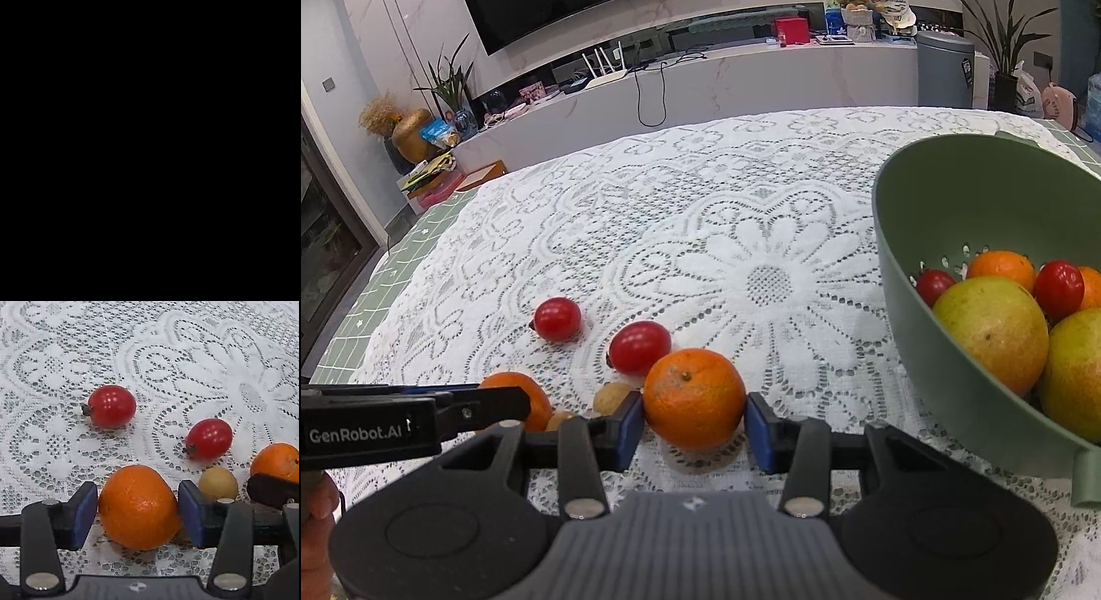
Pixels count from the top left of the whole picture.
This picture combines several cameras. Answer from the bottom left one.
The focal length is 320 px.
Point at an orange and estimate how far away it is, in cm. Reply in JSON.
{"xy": [139, 506], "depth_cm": 14.0}
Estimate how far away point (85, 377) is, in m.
0.247
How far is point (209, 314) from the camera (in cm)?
36.4
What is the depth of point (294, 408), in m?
0.304
